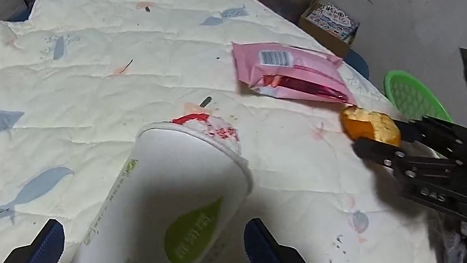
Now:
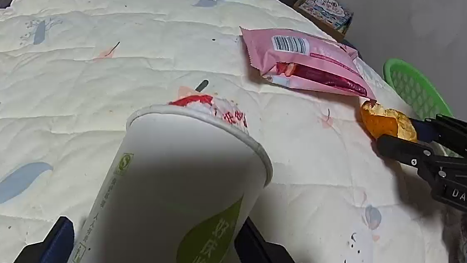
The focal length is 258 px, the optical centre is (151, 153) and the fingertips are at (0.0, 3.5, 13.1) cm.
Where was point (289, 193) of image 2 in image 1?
[280, 198]
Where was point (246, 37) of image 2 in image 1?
[236, 52]
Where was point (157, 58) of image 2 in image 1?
[166, 76]
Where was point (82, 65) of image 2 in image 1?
[99, 81]
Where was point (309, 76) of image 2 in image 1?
[293, 86]
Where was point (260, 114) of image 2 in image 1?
[256, 127]
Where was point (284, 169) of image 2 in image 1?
[277, 177]
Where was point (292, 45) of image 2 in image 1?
[277, 58]
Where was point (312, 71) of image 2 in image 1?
[296, 81]
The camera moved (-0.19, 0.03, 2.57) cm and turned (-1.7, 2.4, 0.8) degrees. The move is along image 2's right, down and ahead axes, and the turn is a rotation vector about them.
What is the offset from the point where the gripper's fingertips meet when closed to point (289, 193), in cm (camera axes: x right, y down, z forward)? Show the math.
Same point in image 1: (280, 198)
Lens distortion: too large to triangulate
Depth by eye ≈ 14.3 cm
Right of the camera ≈ 8.6 cm
Down from the camera ≈ 2.5 cm
Offset = (right, down, depth) − fingertips = (8.6, 2.5, 14.3) − (0.0, 3.5, 13.1) = (8.6, -1.0, 1.2) cm
Would closing now pinch that exact spot? no
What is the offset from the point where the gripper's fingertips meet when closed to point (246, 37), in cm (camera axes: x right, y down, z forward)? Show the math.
Same point in image 1: (236, 52)
Lens distortion: too large to triangulate
Depth by eye ≈ 18.4 cm
Right of the camera ≈ 7.7 cm
Down from the camera ≈ -9.4 cm
Offset = (right, down, depth) − fingertips = (7.7, -9.4, 18.4) − (0.0, 3.5, 13.1) = (7.7, -12.9, 5.3) cm
Would closing now pinch that exact spot? no
